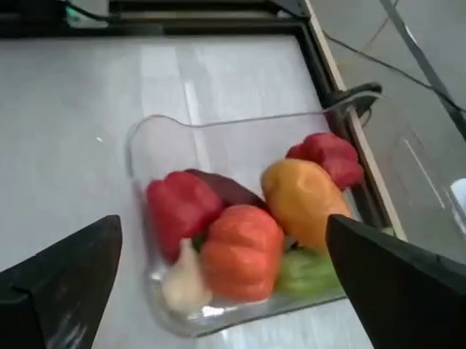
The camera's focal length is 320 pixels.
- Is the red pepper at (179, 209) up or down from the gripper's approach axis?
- Down.
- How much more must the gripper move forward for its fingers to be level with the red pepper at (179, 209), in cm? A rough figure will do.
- 14 cm.
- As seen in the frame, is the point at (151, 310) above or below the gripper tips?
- Below.
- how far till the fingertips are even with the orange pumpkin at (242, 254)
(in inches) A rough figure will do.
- 4 in.
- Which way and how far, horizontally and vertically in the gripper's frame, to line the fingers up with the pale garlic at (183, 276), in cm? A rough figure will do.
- 2 cm left; 11 cm down.
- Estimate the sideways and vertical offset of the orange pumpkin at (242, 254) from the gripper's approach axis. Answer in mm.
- 25 mm right; 80 mm down.
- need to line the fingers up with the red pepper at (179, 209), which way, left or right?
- Left.
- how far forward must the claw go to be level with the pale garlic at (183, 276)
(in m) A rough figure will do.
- 0.11 m.
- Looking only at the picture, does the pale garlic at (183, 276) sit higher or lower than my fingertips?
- Lower.
